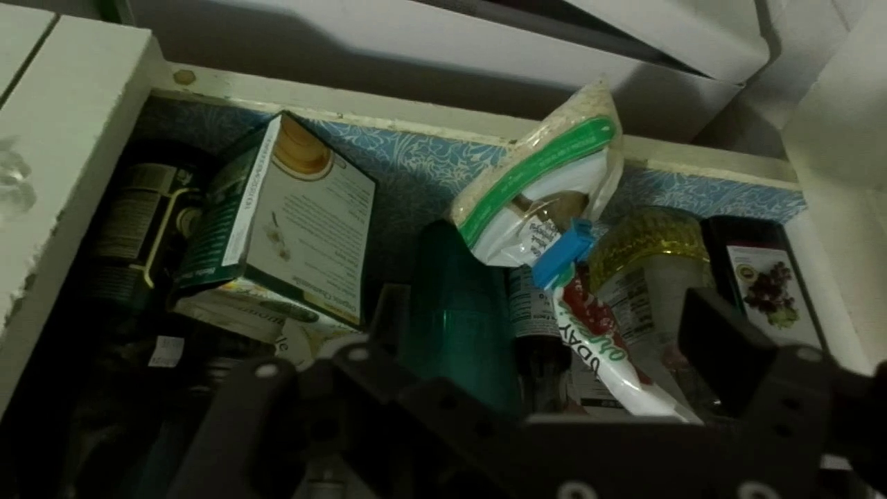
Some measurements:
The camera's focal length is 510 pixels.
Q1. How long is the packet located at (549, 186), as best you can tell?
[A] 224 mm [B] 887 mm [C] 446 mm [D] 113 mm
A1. D

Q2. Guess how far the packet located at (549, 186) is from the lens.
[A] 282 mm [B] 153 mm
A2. A

